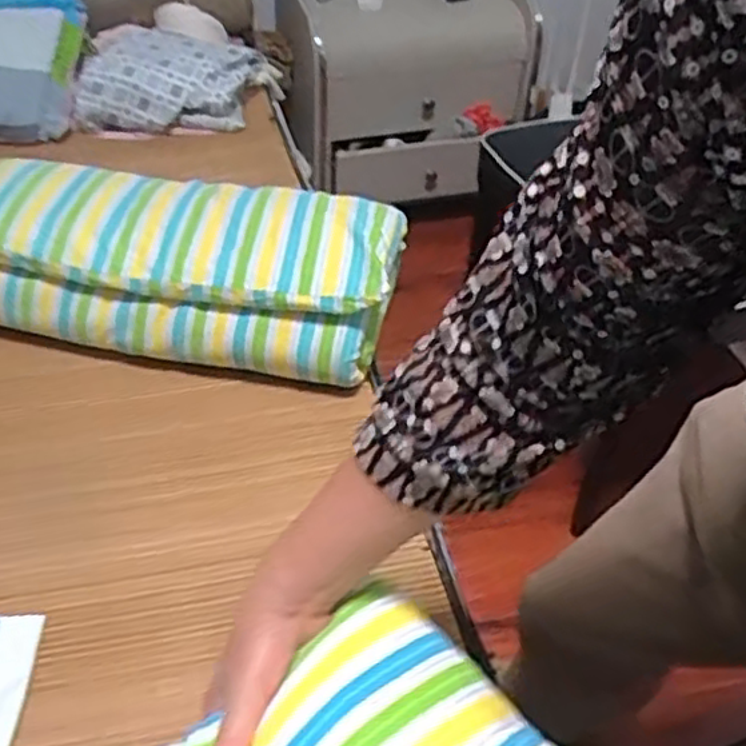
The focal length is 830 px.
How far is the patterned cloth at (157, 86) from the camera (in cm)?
140.0
